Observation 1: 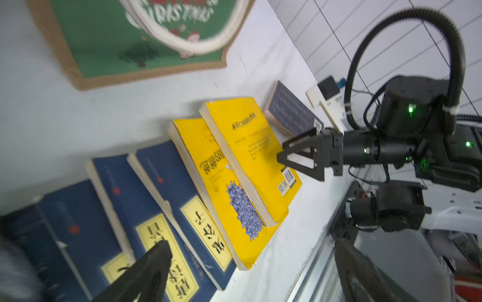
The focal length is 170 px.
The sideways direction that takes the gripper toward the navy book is left.
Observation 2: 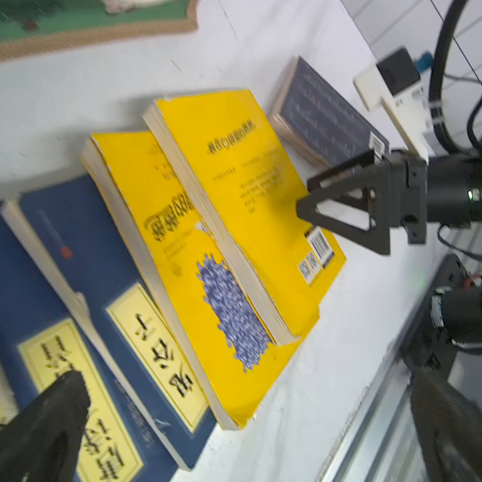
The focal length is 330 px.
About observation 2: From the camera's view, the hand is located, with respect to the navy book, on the right.
